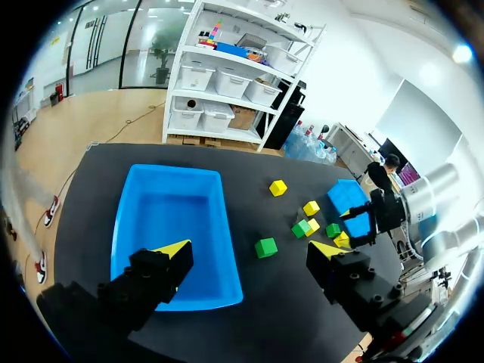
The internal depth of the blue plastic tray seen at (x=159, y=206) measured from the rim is 68mm.
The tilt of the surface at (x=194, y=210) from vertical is 89°.
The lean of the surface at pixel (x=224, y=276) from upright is 3°.
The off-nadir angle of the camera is 48°.
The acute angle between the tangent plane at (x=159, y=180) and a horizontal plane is 89°.
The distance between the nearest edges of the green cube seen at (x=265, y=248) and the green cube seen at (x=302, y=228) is 84mm.
